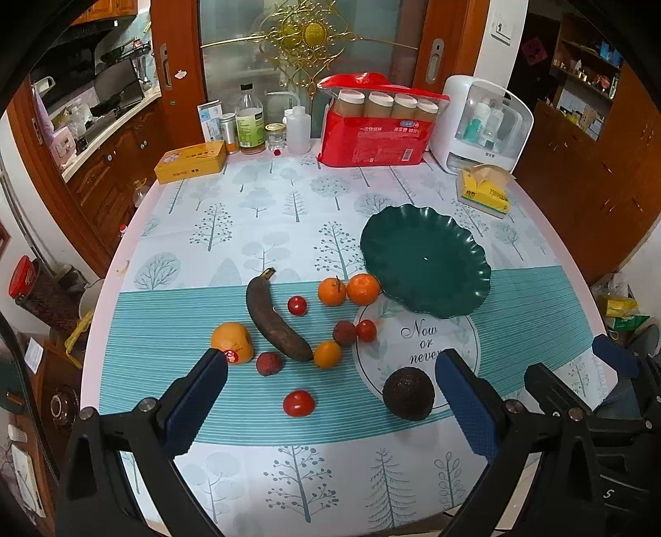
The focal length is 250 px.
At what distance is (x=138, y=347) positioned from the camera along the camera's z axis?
0.972ft

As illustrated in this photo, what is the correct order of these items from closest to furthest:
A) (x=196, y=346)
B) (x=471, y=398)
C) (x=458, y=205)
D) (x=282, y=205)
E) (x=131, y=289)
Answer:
(x=471, y=398), (x=196, y=346), (x=131, y=289), (x=282, y=205), (x=458, y=205)

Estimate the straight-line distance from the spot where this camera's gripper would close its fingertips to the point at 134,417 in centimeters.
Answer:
9.9

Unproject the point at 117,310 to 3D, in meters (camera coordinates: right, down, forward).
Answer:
(-0.365, 0.053, 0.324)

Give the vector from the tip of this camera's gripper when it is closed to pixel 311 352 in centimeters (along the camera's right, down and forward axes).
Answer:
(-2.2, 5.5, 17.4)

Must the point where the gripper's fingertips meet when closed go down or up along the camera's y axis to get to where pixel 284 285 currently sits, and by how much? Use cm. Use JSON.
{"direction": "up", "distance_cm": 2.7}

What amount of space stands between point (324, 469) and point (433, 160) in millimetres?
783

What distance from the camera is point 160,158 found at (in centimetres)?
155.3

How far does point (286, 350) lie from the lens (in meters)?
0.301

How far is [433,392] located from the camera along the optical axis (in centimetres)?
25.5

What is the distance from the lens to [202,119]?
53.4cm

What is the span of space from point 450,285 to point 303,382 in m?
0.279

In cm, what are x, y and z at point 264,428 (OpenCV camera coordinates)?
(-7.8, 17.9, 26.3)

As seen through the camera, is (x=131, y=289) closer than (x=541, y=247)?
Yes

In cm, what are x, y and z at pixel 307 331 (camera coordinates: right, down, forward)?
(-2.9, 6.9, 34.1)

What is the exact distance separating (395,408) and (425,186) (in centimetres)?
51.3

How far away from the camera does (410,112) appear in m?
0.468

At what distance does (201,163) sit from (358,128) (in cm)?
37.7

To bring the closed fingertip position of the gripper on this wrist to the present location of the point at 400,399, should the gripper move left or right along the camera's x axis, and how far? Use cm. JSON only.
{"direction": "right", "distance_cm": 7.9}

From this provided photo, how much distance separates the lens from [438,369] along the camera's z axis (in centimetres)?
10.8

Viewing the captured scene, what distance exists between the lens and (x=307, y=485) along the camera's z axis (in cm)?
22.4

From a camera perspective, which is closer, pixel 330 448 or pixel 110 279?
pixel 330 448

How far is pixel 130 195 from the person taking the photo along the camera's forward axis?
1234mm

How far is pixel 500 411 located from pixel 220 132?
0.752 meters

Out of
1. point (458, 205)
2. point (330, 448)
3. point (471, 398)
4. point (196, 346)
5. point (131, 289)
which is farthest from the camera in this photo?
point (458, 205)

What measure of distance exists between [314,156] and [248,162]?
0.170 metres

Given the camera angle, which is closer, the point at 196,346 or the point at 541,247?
the point at 196,346
